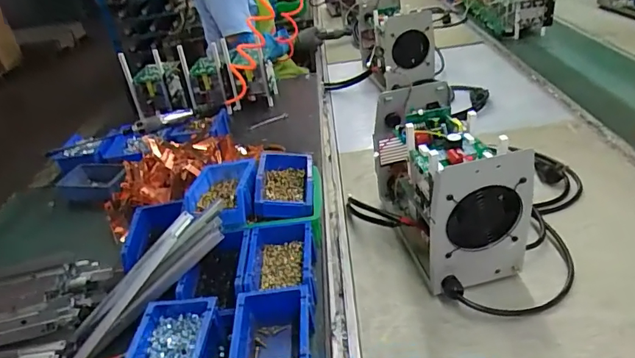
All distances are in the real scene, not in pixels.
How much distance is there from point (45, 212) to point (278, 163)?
58.9 cm

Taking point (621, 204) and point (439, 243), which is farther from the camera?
point (621, 204)

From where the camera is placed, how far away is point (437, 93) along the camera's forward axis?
2.697 feet

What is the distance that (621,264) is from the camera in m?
0.717

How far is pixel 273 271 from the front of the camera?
746 millimetres

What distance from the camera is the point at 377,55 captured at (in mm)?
1461

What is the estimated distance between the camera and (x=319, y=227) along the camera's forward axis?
794 mm

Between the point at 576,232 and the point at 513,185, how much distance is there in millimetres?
285

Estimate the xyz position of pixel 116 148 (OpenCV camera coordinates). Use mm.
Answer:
(-522, -79, 1218)

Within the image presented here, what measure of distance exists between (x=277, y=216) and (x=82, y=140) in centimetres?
71.1

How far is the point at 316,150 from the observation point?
122.0 cm

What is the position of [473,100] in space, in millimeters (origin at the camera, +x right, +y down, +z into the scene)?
(445, -223, 1295)

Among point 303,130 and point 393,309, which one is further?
point 303,130

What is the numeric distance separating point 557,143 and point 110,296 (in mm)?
974

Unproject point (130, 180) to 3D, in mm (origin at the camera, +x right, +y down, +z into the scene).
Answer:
(-414, 3, 1036)

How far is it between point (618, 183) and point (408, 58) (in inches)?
26.61

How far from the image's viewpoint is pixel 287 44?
178.6 cm

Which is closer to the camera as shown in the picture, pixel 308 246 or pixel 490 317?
pixel 490 317

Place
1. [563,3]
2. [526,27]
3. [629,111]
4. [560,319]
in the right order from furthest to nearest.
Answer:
[563,3]
[526,27]
[629,111]
[560,319]

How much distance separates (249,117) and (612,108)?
1017mm

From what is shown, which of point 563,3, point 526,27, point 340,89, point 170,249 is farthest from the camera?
point 563,3

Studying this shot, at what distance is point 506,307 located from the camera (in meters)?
0.676

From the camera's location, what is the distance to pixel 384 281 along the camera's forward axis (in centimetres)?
78.2
